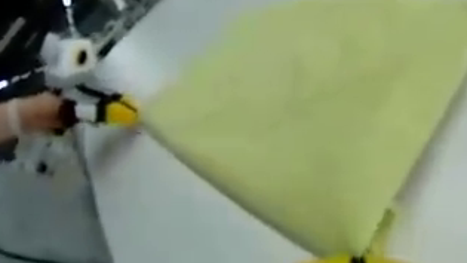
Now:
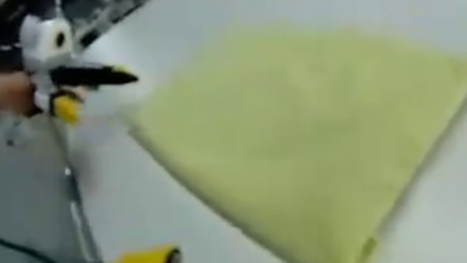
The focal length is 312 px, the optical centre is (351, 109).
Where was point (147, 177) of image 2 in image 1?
[162, 171]
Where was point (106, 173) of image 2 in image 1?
[124, 174]
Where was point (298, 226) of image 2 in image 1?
[309, 203]
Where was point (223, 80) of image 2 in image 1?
[230, 63]
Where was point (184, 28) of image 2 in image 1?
[193, 21]
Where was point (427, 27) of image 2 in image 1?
out of view
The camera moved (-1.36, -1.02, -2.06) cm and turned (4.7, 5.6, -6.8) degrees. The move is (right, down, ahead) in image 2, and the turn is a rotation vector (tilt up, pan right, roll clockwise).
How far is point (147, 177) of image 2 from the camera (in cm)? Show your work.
Match in image 1: (162, 171)
Lens distortion: too large to triangulate
Depth ≈ 25.4 cm
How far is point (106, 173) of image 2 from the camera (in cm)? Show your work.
Match in image 1: (124, 174)
Lens distortion: too large to triangulate
Depth ≈ 27.9 cm
